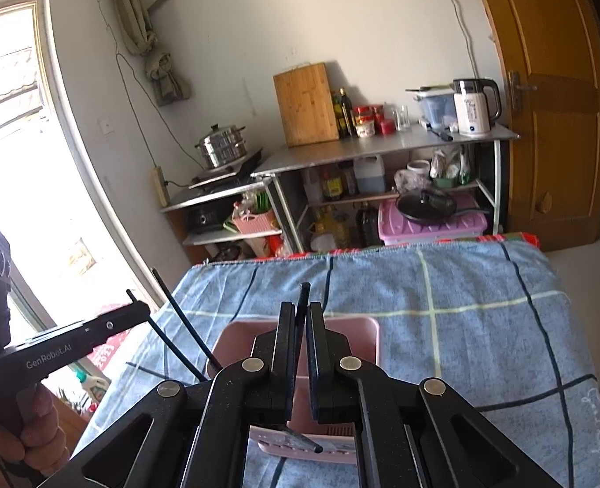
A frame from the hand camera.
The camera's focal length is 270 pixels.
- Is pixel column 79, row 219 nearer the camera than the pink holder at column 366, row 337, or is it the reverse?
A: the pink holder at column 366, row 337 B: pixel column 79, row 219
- A
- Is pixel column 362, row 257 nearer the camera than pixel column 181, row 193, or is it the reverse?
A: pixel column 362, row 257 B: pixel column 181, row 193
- A
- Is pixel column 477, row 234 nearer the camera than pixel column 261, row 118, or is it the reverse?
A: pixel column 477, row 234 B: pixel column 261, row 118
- A
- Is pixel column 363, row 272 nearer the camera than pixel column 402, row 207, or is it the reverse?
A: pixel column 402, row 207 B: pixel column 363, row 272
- B
